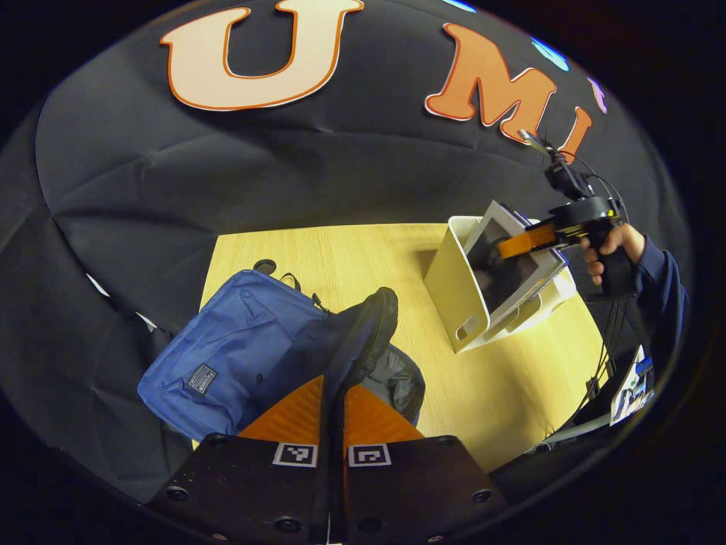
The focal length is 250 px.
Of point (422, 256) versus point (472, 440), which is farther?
point (422, 256)

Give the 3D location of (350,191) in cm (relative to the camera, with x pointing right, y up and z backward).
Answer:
(-2.5, 21.5, -54.0)

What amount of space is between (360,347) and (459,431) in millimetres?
393

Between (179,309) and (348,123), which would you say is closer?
(348,123)

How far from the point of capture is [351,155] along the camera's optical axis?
43.4 cm

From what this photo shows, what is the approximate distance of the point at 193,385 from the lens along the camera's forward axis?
0.226 m

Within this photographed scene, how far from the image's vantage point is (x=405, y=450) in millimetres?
63

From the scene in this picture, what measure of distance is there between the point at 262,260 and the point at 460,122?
0.577 m

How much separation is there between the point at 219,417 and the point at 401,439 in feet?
0.906

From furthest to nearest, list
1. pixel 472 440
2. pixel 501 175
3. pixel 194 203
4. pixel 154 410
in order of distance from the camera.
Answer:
pixel 501 175 > pixel 194 203 > pixel 472 440 > pixel 154 410

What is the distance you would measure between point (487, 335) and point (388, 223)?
1.430 feet

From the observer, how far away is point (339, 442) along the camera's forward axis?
0.072 metres

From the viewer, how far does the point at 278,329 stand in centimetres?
33.4

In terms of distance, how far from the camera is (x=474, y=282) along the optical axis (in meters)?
0.393

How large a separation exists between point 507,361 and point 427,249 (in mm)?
394

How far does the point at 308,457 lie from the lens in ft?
0.183

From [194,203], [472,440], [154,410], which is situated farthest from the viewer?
[194,203]

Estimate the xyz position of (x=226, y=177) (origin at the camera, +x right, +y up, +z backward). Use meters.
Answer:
(-0.271, 0.227, -0.404)

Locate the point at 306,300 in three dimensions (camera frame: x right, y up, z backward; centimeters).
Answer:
(-9.1, -5.1, -38.5)

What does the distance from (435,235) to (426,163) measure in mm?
271

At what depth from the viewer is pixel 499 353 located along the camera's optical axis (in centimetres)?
46.1

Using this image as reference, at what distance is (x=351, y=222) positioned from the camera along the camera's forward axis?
2.136 ft

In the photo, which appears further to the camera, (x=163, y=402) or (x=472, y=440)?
(x=472, y=440)
